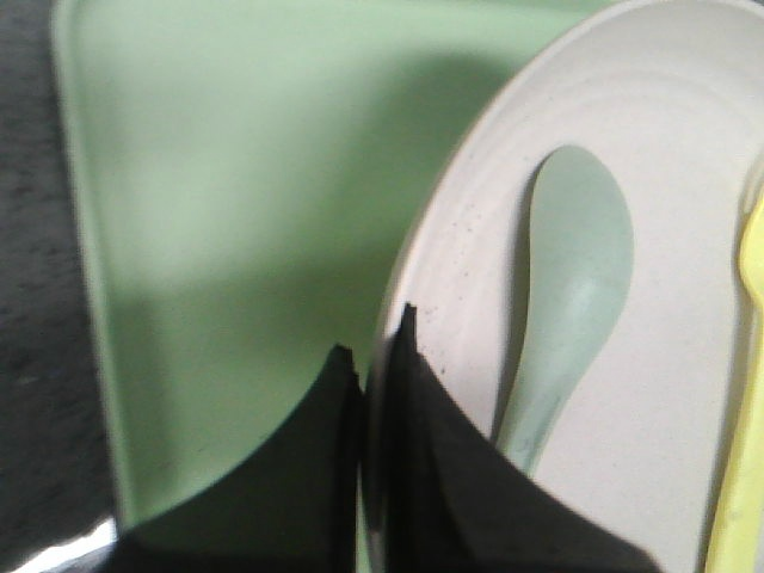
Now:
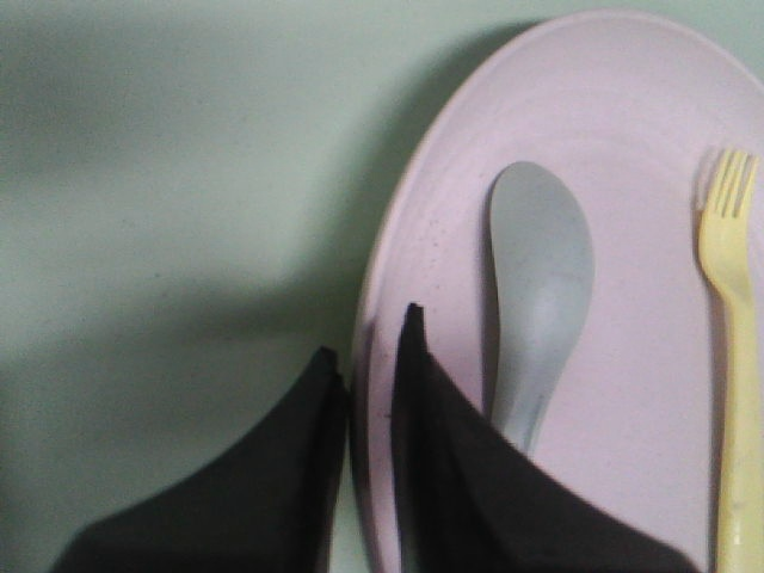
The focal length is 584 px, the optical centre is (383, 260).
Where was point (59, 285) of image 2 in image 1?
[186, 233]
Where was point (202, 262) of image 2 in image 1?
[273, 221]
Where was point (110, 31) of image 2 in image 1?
[210, 66]
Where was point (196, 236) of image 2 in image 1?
[269, 204]
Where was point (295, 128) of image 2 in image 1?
[329, 131]
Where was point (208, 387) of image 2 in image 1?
[281, 306]
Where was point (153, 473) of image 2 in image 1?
[249, 361]
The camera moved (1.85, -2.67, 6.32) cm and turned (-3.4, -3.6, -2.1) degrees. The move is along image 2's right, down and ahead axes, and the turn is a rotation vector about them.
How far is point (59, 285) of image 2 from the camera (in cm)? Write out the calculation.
Same point in image 1: (186, 233)
Lens distortion: small
With the camera's turn undone = (186, 233) rotated by (3.4, 3.6, 2.1) degrees = (227, 193)
Shift in x = 227 - 59 = 168 px
Pixels from centre = 227 - 383 = -156 px
Depth = (focal length · move right - pixels from centre · move ahead) / shift = (584 · 1.85 - (-156) · 6.32) / 168 = (1080.4 - (-985.92)) / 168 = 2066.32 / 168 = 12.3 cm
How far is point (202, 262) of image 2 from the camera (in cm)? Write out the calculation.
Same point in image 1: (273, 221)
Lens distortion: small
With the camera's turn undone = (273, 221) rotated by (3.4, 3.6, 2.1) degrees = (312, 183)
Shift in x = 312 - 202 = 110 px
Pixels from centre = 312 - 383 = -71 px
Depth = (focal length · move right - pixels from centre · move ahead) / shift = (584 · 1.85 - (-71) · 6.32) / 110 = (1080.4 - (-448.72)) / 110 = 1529.12 / 110 = 13.9 cm
